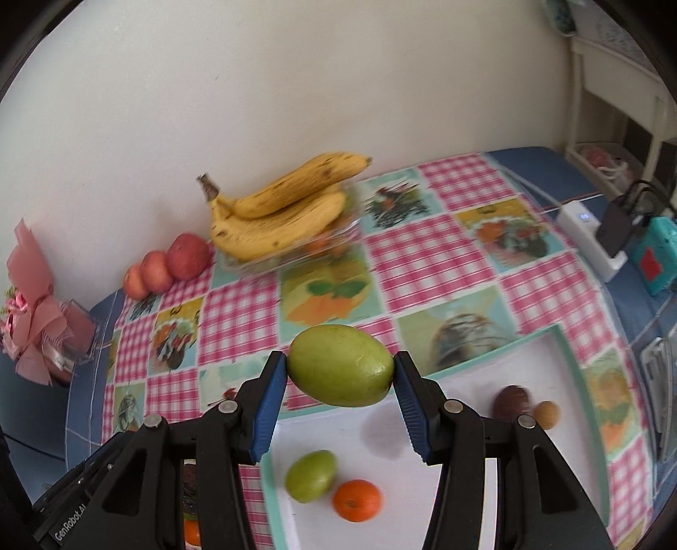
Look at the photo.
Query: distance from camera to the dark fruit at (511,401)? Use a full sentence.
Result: The scene depth at the dark fruit at (511,401) is 15.6 centimetres.
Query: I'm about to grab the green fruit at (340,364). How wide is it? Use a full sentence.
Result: The width across the green fruit at (340,364) works out to 4.9 centimetres.
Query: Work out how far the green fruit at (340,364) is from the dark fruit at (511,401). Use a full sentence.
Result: The real-world distance between the green fruit at (340,364) and the dark fruit at (511,401) is approximately 15.3 centimetres.
